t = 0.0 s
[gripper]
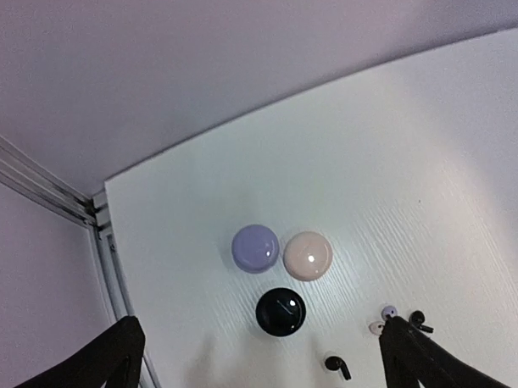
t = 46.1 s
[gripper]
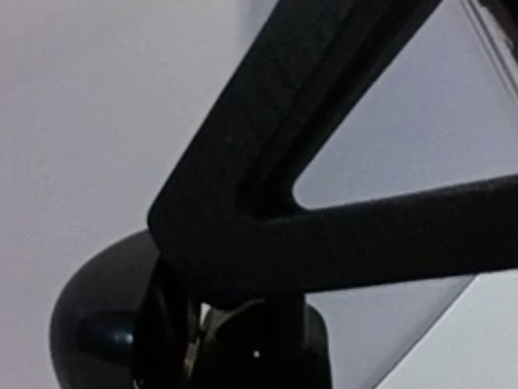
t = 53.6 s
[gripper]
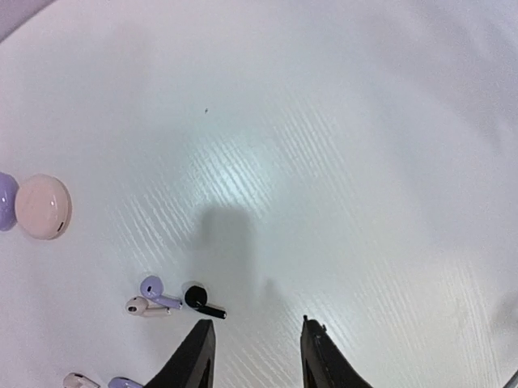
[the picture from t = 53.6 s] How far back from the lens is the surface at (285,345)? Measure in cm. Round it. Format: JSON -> {"value_cm": 19}
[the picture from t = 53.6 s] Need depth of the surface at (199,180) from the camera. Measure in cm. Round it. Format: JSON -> {"value_cm": 19}
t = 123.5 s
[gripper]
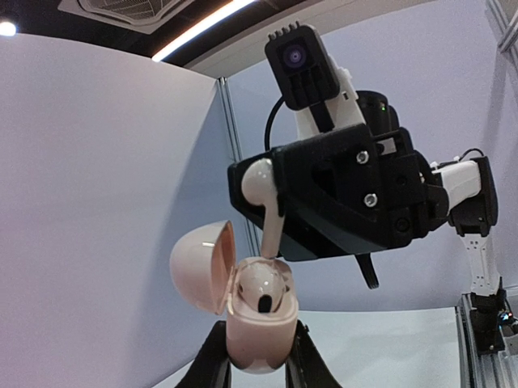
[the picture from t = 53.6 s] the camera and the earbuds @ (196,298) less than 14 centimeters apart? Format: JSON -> {"value": false}
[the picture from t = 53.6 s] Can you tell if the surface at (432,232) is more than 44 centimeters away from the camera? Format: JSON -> {"value": false}
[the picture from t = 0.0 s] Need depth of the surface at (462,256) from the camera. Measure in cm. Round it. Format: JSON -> {"value_cm": 27}
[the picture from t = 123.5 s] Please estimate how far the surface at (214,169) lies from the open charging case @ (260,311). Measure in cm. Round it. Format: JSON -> {"value_cm": 92}
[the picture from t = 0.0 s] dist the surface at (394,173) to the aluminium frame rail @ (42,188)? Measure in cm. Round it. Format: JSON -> {"value_cm": 43}
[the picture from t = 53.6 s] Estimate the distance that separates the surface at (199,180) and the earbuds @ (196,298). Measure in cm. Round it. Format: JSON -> {"value_cm": 8}
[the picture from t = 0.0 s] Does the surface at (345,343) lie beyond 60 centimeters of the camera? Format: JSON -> {"value": false}
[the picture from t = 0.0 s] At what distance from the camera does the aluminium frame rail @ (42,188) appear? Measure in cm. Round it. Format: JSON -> {"value_cm": 29}
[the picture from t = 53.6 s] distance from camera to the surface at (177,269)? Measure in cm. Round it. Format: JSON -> {"value_cm": 18}
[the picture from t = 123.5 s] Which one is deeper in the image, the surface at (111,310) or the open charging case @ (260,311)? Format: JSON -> {"value": "surface at (111,310)"}
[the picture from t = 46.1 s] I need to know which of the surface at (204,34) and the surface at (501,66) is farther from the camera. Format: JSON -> {"value": "surface at (501,66)"}
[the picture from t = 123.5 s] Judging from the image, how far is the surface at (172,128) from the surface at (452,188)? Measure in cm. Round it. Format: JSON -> {"value_cm": 76}
